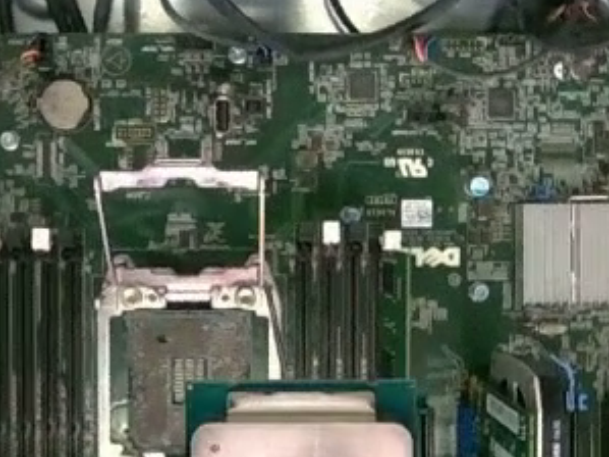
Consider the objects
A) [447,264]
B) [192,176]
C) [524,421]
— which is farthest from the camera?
[447,264]

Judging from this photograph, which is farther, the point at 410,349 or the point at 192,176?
the point at 410,349

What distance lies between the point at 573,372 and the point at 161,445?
172 mm

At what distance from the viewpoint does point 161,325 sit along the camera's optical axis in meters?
0.330

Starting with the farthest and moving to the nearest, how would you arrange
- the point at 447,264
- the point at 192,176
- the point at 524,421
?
the point at 447,264 → the point at 192,176 → the point at 524,421

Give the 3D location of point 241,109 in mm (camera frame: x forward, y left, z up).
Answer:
(333, 26, 50)

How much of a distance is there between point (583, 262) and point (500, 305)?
38 mm

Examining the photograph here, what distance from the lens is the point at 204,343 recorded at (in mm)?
332

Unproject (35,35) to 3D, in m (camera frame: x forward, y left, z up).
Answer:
(0.309, 0.106, 0.076)

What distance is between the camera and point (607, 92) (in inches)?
13.53

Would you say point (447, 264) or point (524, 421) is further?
point (447, 264)

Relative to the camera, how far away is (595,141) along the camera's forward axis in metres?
0.344

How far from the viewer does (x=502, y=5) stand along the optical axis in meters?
0.352

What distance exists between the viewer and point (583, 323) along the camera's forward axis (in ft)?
1.138

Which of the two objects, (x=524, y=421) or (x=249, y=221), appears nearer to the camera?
(x=524, y=421)

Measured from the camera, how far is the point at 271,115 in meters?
0.334

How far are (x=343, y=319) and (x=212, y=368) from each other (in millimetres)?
57

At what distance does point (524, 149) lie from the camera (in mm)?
342

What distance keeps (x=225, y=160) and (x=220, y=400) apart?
181 millimetres

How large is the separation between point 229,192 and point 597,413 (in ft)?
0.589

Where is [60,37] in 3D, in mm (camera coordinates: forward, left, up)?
(327, 101, 79)

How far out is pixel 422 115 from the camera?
337 mm

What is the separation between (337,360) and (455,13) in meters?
0.156
